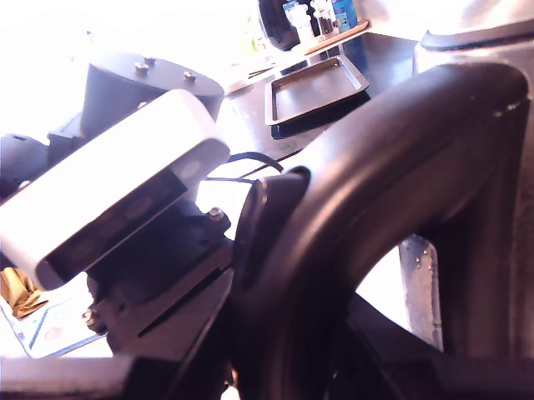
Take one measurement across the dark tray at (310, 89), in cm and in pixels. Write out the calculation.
Actual size: about 22.3 cm
Opposite edges: (265, 107), (358, 70)
Size in pixels = sqrt((358 - 265)^2 + (107 - 70)^2) = 100 px
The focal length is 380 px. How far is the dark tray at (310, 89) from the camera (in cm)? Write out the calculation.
Distance = focal length * actual size / size in pixels = 380 * 22.3 / 100 = 84.7 cm
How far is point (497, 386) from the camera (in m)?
0.053
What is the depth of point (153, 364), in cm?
6.6
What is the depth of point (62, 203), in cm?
11.6
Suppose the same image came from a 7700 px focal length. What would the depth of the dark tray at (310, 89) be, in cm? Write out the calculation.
Distance = focal length * actual size / size in pixels = 7700 * 22.3 / 100 = 1717.1 cm
